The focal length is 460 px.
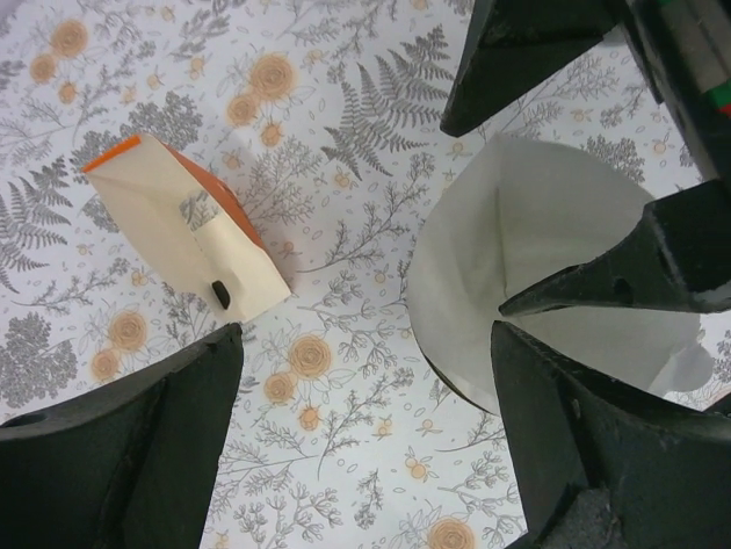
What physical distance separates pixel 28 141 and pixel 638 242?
0.56 meters

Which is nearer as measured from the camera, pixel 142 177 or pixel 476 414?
pixel 142 177

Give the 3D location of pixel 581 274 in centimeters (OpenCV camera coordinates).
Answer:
(6.6, 0.0, 13.8)

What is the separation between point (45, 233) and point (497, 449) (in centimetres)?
48.0

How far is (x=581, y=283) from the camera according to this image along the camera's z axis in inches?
5.45

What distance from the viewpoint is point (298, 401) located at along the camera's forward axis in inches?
16.33

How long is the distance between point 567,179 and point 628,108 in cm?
28.3

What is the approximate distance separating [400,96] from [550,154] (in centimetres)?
27.4

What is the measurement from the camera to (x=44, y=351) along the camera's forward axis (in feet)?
1.48

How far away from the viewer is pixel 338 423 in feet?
1.34

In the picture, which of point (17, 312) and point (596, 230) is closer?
point (596, 230)

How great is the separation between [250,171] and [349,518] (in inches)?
13.01

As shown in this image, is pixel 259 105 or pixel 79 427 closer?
pixel 79 427

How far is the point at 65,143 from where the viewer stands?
45.7 centimetres

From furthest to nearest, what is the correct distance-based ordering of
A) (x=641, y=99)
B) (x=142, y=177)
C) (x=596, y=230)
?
(x=641, y=99) > (x=142, y=177) > (x=596, y=230)

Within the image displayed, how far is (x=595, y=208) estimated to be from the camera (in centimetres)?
17.3

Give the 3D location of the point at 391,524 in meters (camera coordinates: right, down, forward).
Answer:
(0.023, 0.221, 0.399)

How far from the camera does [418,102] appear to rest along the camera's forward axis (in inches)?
16.20

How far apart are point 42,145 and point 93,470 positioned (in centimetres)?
51.0

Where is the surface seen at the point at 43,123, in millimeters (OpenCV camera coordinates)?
(-327, -153, 461)

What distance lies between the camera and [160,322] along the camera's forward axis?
1.429 ft

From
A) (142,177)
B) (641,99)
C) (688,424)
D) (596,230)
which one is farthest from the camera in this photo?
(641,99)

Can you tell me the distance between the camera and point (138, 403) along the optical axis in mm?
84
